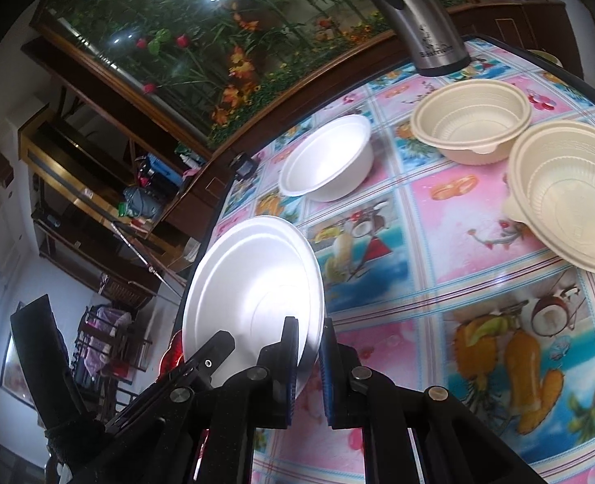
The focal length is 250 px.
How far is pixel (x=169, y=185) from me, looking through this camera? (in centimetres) 163.9 centimetres
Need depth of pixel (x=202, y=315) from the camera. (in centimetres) 18.0 centimetres
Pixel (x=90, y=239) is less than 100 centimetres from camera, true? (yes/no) no
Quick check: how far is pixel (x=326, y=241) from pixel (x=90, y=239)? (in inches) 160.5 inches
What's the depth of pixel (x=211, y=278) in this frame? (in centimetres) 18.7 centimetres
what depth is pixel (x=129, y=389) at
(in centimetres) 238.8 centimetres
